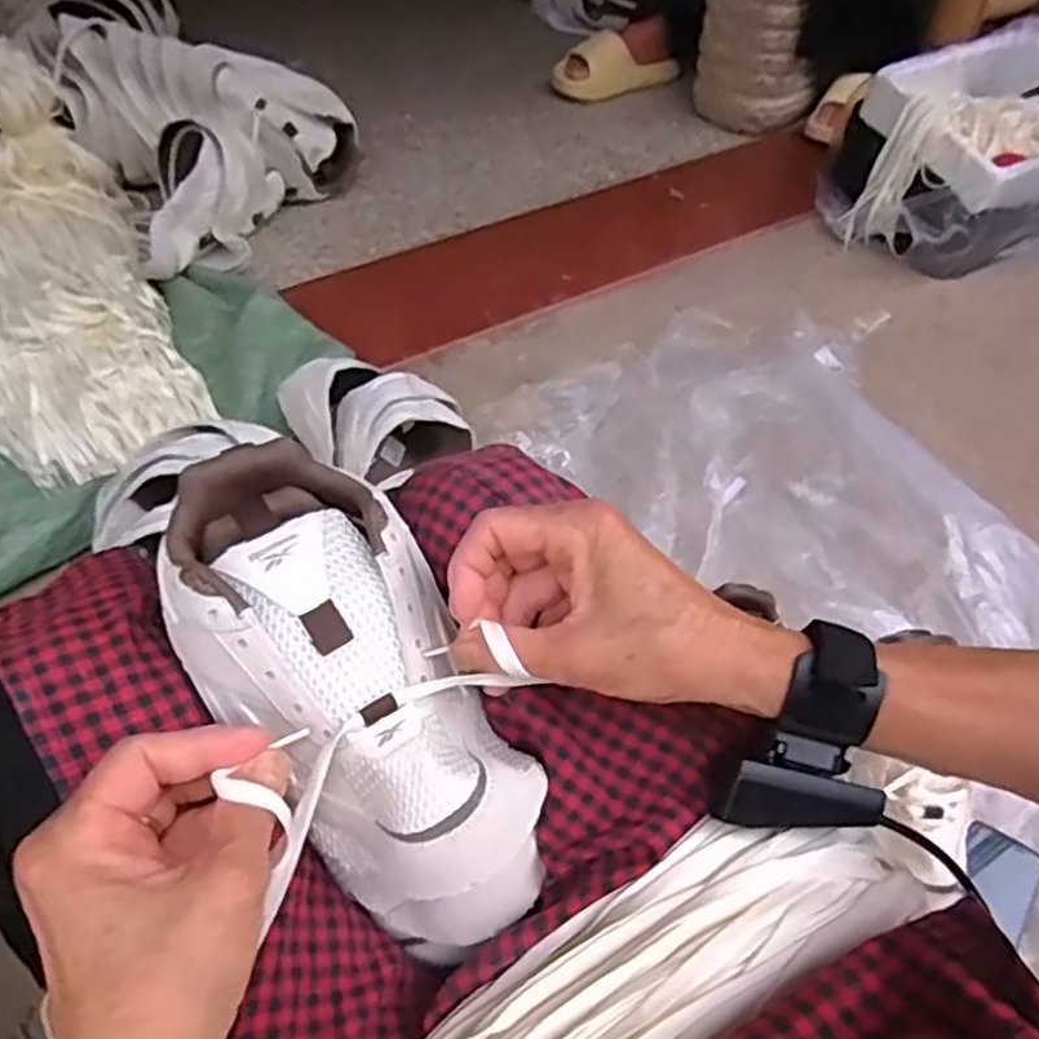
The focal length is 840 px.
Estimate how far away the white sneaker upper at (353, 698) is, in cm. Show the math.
Edge pixels: (221, 454), (488, 940)
Physical span ≈ 24.8 cm
Apparent span = √((488 − 221)² + (940 − 454)²) = 555 px
Depth = focal length × physical span ÷ apparent span = 840 × 24.8 ÷ 555 = 37.5 cm
